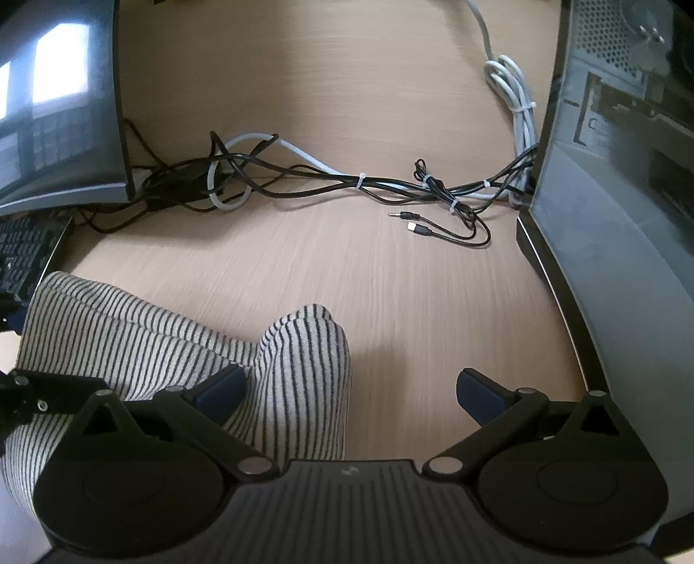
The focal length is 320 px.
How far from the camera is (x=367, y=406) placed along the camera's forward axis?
19.6cm

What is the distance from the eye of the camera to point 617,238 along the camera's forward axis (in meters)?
0.16

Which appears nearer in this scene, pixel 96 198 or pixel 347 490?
pixel 347 490

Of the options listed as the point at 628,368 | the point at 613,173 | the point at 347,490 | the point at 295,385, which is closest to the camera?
the point at 347,490

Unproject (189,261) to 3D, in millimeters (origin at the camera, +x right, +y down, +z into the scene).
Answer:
(-164, -34, 297)

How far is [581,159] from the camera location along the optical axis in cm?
20.6

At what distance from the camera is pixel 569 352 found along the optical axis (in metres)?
0.22

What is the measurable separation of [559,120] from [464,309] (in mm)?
210

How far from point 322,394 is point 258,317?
0.475 feet

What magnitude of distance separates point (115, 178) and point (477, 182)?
0.38m

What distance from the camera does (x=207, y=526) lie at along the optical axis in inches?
1.42

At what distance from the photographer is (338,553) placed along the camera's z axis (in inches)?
1.36

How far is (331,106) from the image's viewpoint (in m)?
0.35

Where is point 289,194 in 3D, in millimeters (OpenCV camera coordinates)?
(-72, -114, 349)

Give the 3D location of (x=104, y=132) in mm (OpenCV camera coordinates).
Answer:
(-204, -134, 182)

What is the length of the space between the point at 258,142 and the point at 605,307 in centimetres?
38.7

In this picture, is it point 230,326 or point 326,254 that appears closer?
point 230,326

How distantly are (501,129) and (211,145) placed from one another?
384 millimetres

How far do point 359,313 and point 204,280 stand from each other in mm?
145

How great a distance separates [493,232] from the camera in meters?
0.34

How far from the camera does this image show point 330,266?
0.959 ft

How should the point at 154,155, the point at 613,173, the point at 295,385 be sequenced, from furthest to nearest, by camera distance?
1. the point at 154,155
2. the point at 613,173
3. the point at 295,385
